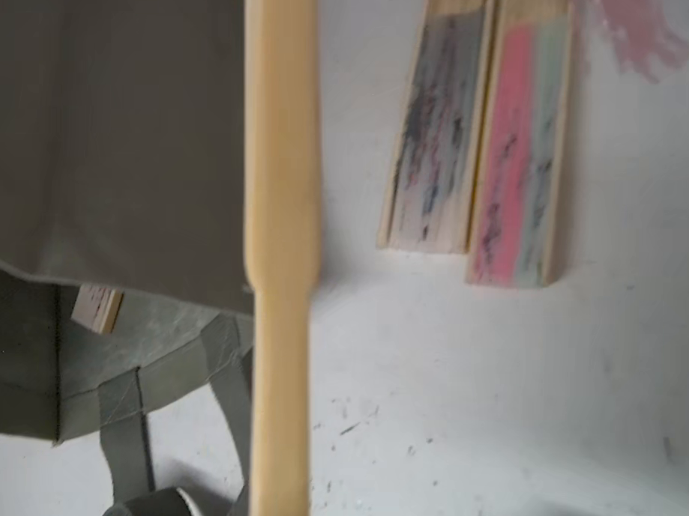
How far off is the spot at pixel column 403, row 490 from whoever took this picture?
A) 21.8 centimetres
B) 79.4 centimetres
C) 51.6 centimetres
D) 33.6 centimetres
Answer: A
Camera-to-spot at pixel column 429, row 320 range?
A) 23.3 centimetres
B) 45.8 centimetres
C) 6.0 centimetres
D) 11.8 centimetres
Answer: A
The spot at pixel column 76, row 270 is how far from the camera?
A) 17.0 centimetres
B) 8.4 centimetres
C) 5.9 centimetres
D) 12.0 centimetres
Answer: A
